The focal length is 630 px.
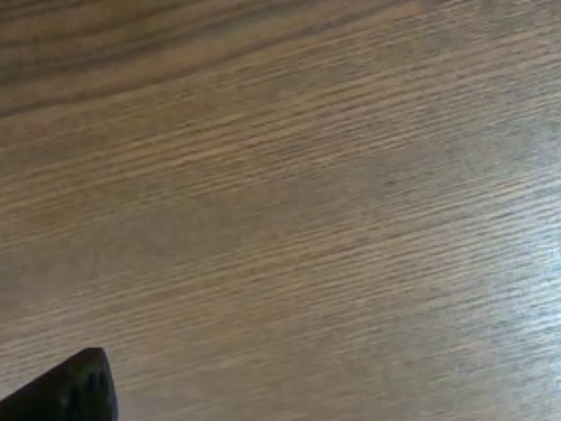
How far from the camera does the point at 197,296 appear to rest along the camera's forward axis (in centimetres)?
22.7

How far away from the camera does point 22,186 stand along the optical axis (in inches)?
8.49

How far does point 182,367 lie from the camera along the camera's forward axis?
0.236 m

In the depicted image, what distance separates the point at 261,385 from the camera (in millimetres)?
238

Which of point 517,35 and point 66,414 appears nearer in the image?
point 66,414

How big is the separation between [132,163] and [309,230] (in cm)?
6.3

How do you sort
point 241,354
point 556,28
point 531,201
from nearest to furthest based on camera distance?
point 556,28
point 531,201
point 241,354

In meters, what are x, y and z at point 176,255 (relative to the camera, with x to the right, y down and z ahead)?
(-0.035, 0.015, 0.222)

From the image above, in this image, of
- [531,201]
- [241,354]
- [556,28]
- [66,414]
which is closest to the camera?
[66,414]

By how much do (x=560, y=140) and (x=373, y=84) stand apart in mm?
67

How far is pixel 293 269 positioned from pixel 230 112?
0.059m

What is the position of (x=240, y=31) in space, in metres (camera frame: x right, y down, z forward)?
(-0.012, -0.056, 0.195)

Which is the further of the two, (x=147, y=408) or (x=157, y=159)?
(x=147, y=408)

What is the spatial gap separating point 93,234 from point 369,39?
112 millimetres

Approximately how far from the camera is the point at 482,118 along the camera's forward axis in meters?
0.200

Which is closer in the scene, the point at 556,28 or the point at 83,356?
the point at 83,356

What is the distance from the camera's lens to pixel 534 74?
19.4 cm

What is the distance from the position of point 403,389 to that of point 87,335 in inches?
4.55

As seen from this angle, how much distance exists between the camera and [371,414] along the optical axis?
24.0 cm

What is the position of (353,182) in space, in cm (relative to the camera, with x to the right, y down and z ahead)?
(2.5, -1.0, 21.0)

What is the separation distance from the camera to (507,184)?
0.680ft

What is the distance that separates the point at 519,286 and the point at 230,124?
0.117 metres

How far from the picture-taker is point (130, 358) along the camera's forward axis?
0.236m
